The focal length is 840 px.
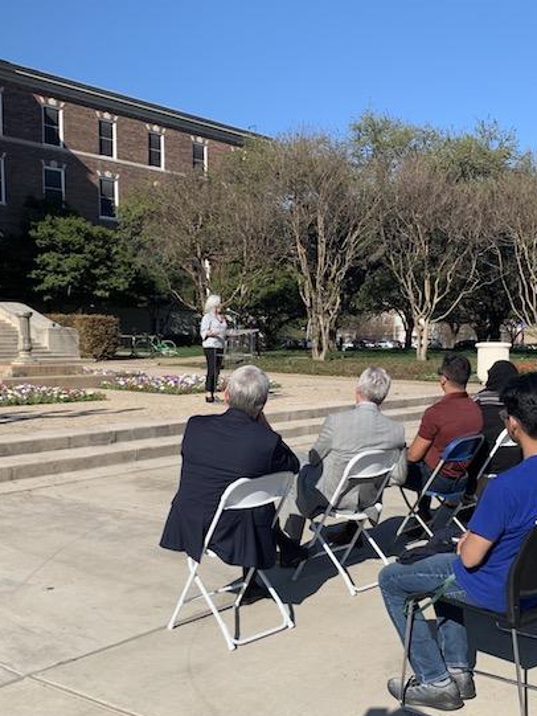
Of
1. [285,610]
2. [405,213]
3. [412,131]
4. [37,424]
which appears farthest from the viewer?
[412,131]

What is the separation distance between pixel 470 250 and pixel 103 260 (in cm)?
1721

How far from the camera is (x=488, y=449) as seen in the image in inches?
275

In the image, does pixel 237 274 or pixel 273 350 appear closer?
pixel 237 274

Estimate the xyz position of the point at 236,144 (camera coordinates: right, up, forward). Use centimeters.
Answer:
(-208, 1360, 5479)

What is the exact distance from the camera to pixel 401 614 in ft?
12.7

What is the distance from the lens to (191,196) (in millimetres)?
34795

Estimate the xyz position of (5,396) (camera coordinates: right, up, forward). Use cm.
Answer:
(-451, -66, 1441)

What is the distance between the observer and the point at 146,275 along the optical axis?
4161 centimetres

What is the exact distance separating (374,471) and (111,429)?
19.9 feet

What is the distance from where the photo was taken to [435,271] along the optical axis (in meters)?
33.7

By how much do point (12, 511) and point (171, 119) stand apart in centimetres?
4602

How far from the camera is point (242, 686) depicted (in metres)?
3.86

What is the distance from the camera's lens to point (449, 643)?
384 centimetres

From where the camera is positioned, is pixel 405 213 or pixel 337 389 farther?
pixel 405 213

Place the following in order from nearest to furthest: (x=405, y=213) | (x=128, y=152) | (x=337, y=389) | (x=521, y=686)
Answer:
1. (x=521, y=686)
2. (x=337, y=389)
3. (x=405, y=213)
4. (x=128, y=152)

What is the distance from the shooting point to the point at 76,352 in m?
26.7

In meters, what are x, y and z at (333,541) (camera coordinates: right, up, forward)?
(0.51, -1.42, 6.40)

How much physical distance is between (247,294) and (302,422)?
24.8 m

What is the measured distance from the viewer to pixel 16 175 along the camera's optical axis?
4318 cm

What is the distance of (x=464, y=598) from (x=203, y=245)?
31.8 meters

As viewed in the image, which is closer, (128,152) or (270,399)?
(270,399)

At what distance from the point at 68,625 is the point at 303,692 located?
1565mm
